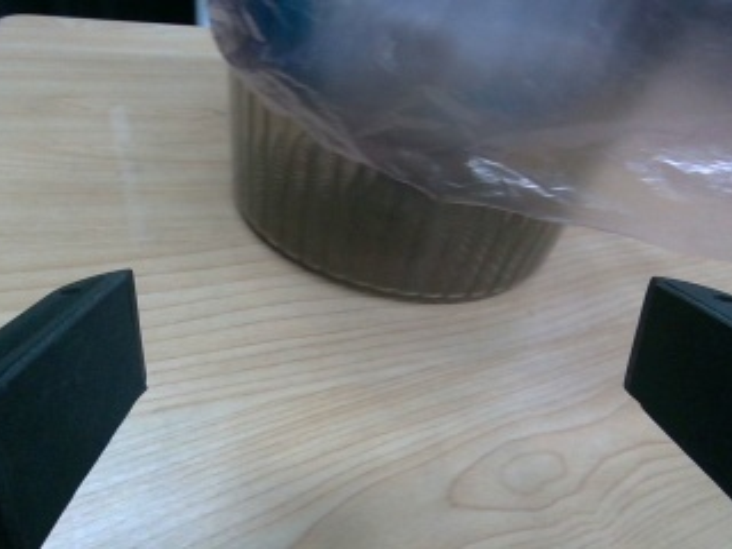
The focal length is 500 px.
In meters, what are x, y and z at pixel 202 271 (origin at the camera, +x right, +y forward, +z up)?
(-0.068, 0.201, 0.001)

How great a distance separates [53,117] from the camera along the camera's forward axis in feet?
0.91

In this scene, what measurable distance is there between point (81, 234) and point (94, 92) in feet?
0.51

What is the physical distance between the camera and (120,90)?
0.32 m

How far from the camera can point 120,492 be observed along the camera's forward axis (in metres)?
0.13

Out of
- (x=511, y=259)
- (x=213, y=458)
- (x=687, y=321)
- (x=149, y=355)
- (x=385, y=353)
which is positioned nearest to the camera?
(x=687, y=321)

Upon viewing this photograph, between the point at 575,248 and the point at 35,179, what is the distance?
0.27 meters

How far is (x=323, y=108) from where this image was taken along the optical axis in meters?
0.15

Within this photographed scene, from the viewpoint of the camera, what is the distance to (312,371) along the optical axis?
0.17m

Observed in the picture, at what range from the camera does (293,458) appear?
147mm

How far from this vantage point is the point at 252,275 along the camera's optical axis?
0.672 ft

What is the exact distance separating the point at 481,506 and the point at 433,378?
1.83 inches

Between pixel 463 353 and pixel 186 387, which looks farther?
pixel 463 353

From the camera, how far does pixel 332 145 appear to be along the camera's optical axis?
0.16m

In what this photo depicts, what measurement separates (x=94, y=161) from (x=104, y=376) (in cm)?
21.3

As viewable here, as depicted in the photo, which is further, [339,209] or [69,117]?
[69,117]

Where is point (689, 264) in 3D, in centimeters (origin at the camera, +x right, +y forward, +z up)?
(17.4, 27.6, 0.6)
